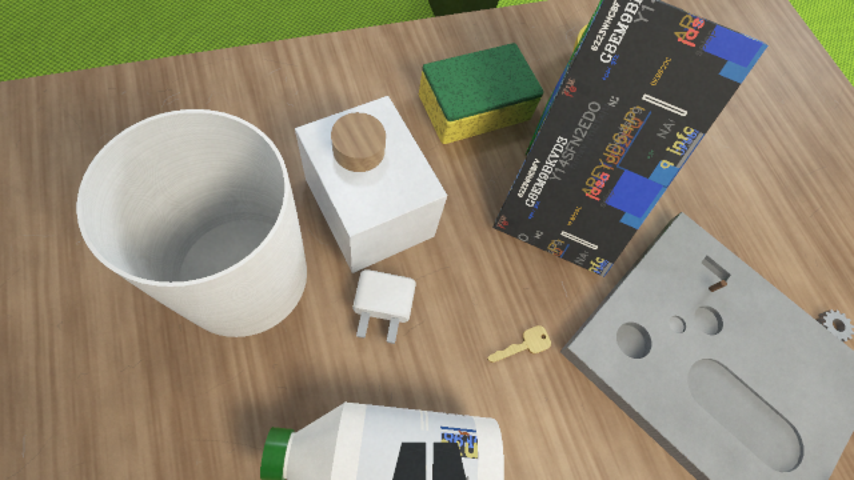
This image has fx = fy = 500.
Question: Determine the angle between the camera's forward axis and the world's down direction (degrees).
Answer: 24

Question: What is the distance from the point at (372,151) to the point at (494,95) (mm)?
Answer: 147

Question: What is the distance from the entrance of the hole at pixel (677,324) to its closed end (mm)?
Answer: 3

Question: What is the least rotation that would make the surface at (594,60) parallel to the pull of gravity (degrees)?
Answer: 31

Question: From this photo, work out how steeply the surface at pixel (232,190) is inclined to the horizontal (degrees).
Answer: 88

